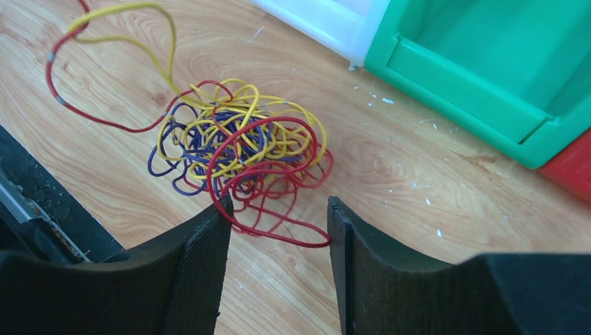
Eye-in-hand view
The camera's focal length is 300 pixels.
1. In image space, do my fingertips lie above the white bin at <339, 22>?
No.
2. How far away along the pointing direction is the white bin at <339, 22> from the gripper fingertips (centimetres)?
Roughly 12.5 cm ahead of the tips.
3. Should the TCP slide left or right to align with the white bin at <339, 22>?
right
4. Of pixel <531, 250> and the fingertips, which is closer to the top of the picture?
The fingertips are closer to the top edge than pixel <531, 250>.
